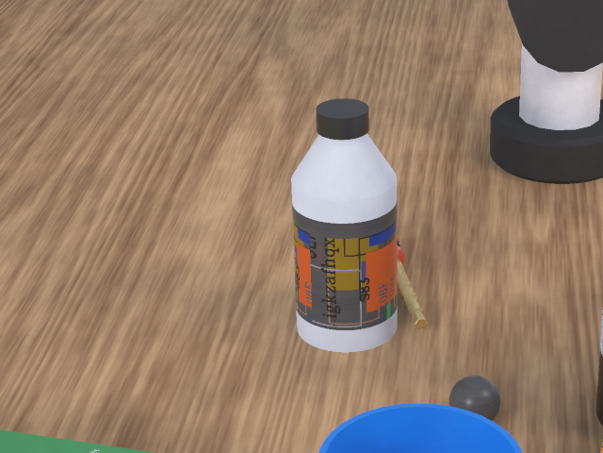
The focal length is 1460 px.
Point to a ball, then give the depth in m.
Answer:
[476, 396], 0.774 m

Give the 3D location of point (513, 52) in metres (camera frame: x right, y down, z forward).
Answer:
(0.190, -0.156, 1.312)

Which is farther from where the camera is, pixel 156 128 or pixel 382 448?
pixel 156 128

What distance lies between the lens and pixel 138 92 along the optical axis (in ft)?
4.106

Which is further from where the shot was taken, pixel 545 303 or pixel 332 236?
pixel 545 303

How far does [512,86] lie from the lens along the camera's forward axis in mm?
1237

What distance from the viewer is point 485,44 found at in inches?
52.43

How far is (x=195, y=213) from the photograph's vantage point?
103.7 cm

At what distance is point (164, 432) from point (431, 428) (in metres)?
0.188

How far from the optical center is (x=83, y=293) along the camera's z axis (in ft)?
3.077

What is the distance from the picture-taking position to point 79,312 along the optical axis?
3.002 feet

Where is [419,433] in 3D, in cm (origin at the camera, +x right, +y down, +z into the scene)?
(5.4, 9.4, 66.5)

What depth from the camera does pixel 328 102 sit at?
835 mm

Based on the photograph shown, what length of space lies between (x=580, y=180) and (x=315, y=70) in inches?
12.44

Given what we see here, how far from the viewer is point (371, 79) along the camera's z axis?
4.140 ft

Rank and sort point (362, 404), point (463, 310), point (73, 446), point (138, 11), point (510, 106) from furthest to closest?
point (138, 11), point (510, 106), point (463, 310), point (362, 404), point (73, 446)

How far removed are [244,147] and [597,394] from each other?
430 mm

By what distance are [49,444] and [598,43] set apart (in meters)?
0.498
